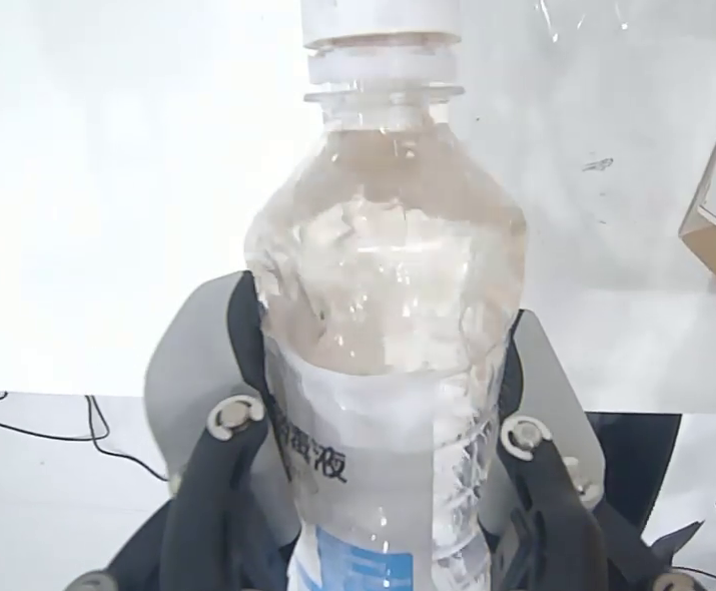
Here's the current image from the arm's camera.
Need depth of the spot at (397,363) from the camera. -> 9.0 centimeters.
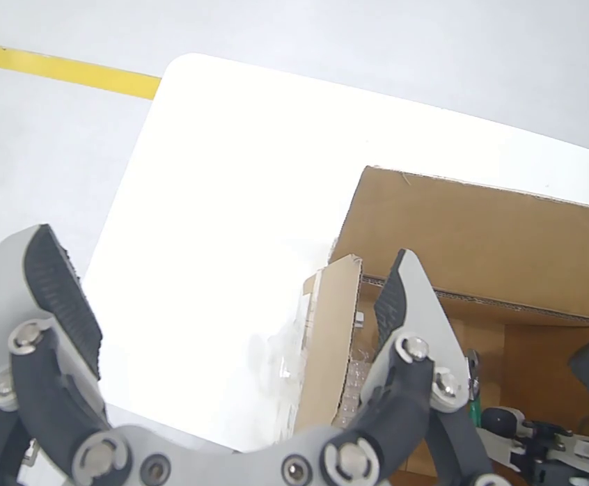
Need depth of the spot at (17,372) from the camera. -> 6.6 centimeters.
